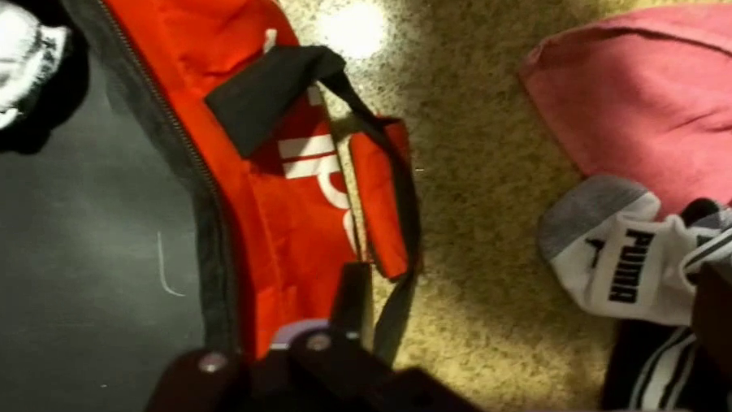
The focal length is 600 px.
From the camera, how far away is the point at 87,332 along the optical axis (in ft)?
1.400

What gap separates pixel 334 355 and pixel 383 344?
11.51 inches

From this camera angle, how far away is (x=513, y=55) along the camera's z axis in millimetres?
412

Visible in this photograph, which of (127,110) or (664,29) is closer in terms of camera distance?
(664,29)

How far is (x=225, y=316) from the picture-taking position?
0.960 feet

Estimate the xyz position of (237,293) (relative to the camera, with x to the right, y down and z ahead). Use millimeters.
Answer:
(-61, 42, 292)

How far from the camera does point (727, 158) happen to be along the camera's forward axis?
15.55 inches

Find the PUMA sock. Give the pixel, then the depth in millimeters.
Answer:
[658,274], 380 millimeters

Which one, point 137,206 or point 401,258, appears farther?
point 137,206

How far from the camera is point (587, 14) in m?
0.408

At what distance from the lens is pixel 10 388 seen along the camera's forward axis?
1.409ft

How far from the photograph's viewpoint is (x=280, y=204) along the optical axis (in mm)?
327

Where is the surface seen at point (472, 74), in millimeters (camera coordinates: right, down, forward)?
(75, -92, 414)

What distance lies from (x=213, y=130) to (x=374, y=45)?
0.165 meters

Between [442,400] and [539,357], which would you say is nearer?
[442,400]

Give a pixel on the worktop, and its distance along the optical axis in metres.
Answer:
(487, 214), 0.417 metres

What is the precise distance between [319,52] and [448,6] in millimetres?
136

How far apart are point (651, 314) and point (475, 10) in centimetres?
23.9

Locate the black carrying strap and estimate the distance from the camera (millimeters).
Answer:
[263, 100], 307 millimeters

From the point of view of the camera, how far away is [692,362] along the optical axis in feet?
1.255
